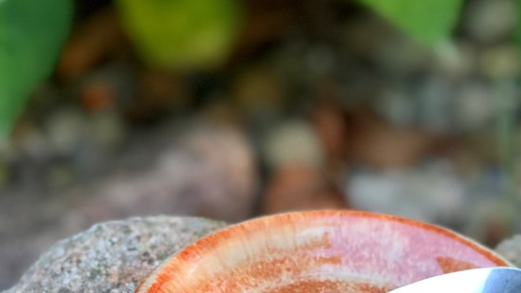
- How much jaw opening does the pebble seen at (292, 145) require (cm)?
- 2.5 centimetres
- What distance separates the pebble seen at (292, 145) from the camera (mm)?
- 565 millimetres
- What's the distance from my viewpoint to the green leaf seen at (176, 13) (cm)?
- 53.7 centimetres
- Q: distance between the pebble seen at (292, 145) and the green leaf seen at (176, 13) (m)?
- 0.073 metres
